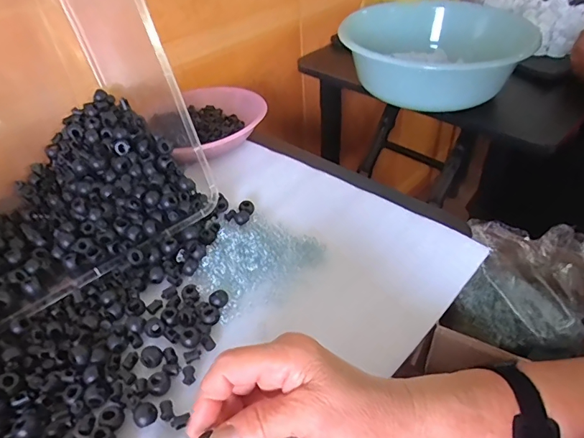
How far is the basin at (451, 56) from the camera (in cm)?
71.6
